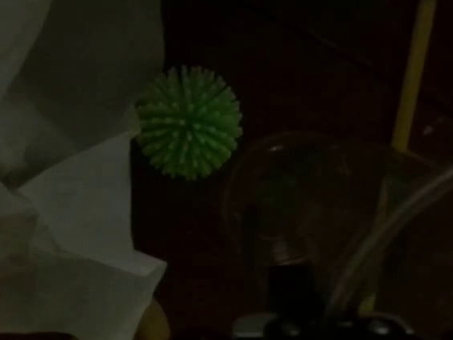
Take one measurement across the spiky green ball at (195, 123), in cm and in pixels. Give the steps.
True size ≈ 3.5 cm
Edges: (138, 123), (240, 123)
Size in pixels = 240 − 138 = 102 px
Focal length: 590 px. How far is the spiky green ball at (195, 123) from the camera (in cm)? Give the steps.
Depth = focal length × true size ÷ size in pixels = 590 × 3.5 ÷ 102 = 20.2 cm
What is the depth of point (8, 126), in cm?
18.6
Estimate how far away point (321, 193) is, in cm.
24.8
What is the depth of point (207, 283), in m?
0.253
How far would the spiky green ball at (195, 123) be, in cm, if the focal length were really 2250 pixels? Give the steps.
Depth = focal length × true size ÷ size in pixels = 2250 × 3.5 ÷ 102 = 77.2 cm
